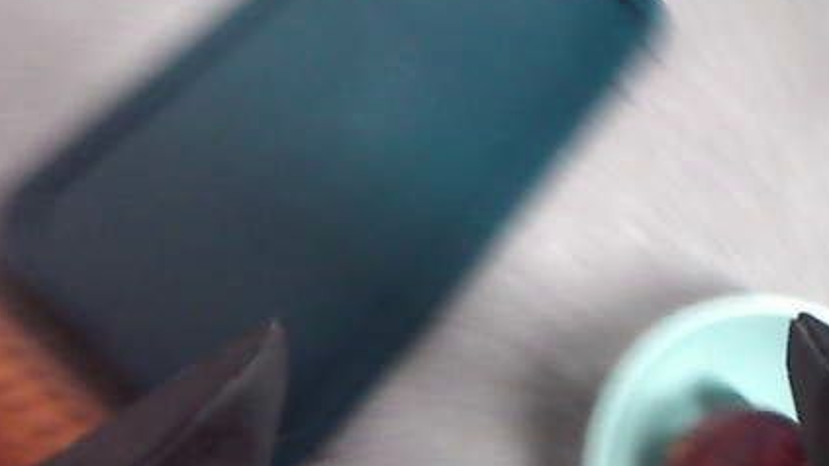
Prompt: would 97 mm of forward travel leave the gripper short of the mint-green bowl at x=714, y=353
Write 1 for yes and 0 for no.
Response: 1

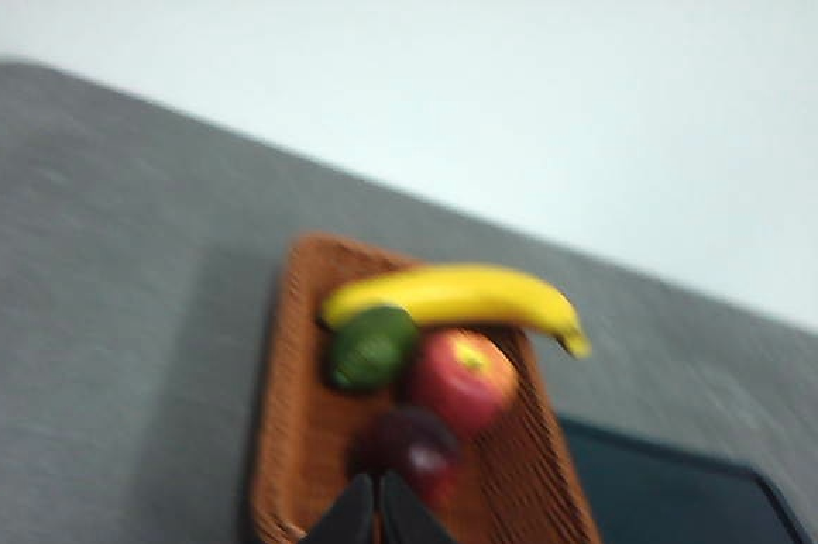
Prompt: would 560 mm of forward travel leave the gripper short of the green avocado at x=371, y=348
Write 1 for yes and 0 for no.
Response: 0

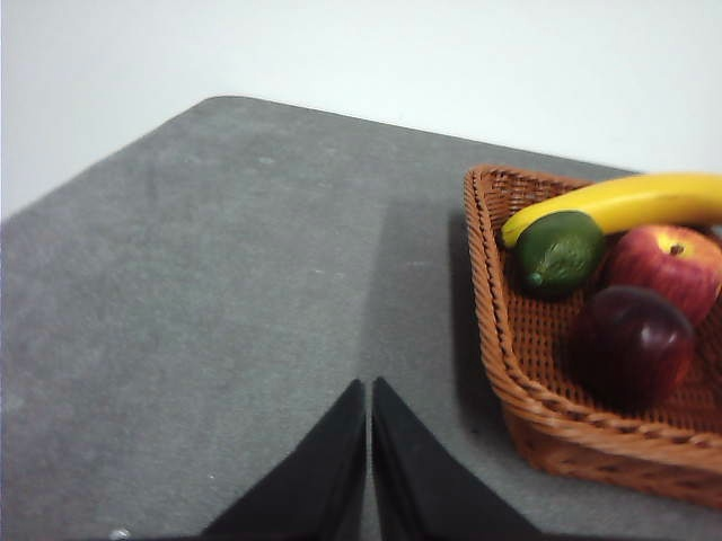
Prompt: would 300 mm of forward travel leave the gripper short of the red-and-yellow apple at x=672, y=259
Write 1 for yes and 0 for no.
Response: 0

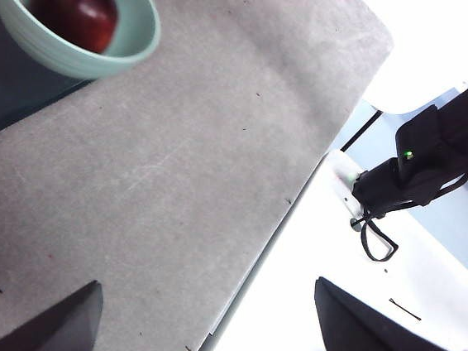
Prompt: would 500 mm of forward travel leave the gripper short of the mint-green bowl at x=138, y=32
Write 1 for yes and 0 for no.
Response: 0

